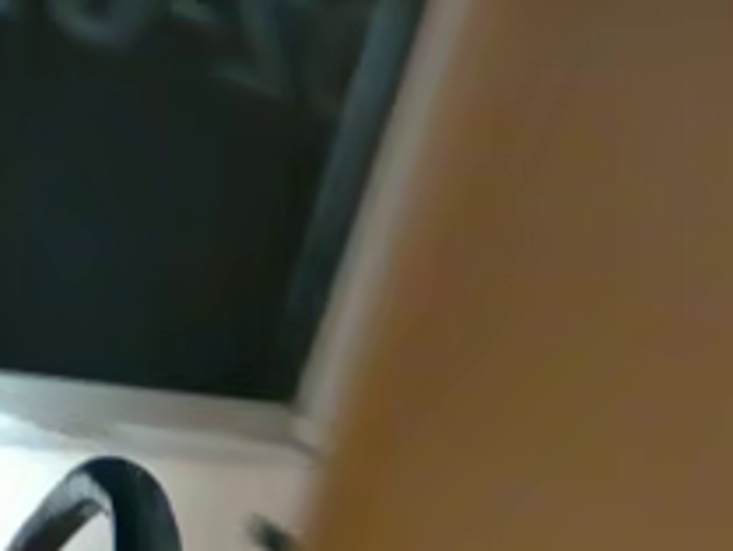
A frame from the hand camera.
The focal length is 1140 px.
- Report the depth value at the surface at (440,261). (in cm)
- about 82.6 cm
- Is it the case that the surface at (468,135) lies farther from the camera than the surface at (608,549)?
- yes
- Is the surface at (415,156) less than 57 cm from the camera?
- no
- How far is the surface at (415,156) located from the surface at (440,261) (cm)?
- about 8.6 cm
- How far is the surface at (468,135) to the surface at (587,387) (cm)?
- about 20.1 cm
